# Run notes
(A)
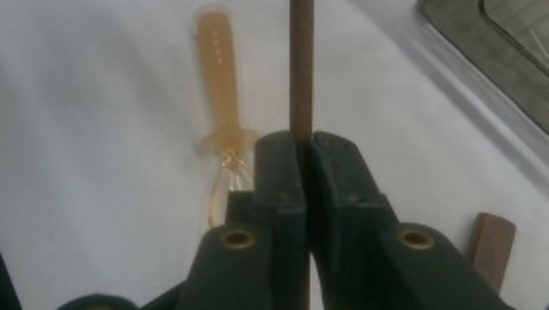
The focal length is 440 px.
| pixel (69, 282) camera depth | 7.5 in |
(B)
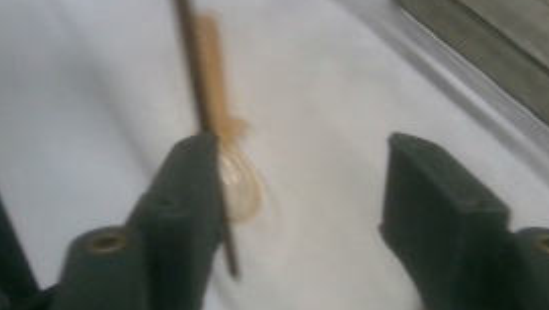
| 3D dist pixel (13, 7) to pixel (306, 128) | 8.3 in |
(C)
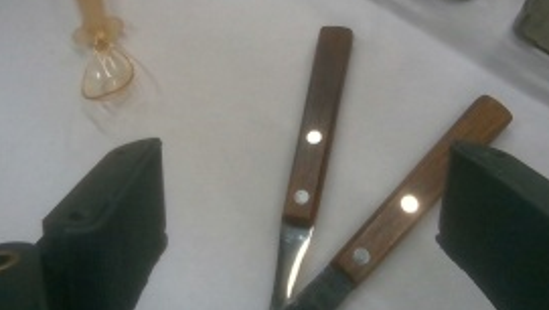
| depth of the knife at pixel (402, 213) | 6.8 in |
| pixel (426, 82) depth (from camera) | 8.0 in |
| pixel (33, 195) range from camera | 7.8 in |
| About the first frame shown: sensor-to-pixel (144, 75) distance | 9.0 in |
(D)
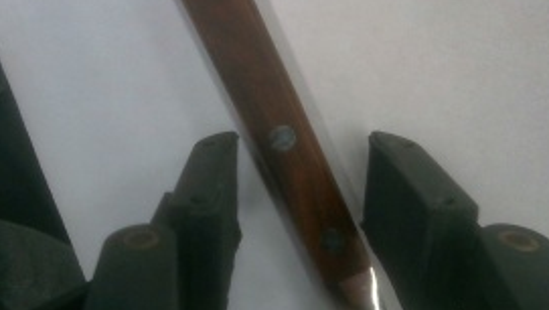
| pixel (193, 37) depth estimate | 4.5 in |
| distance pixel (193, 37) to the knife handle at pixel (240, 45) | 0.6 in |
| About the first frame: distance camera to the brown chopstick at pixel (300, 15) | 3.5 in |
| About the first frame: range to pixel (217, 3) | 9.8 in |
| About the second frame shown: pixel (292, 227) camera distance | 8.3 in |
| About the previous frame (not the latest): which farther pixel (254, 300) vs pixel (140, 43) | pixel (140, 43) |
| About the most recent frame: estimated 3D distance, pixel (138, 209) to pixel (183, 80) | 1.4 in |
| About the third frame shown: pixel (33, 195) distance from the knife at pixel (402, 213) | 6.4 in |
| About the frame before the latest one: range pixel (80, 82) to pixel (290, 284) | 5.8 in |
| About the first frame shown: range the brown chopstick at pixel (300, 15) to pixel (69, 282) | 6.3 in |
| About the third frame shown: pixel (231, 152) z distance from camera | 7.8 in |
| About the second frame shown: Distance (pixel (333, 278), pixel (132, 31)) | 7.3 in |
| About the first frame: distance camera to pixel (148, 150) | 8.4 in |
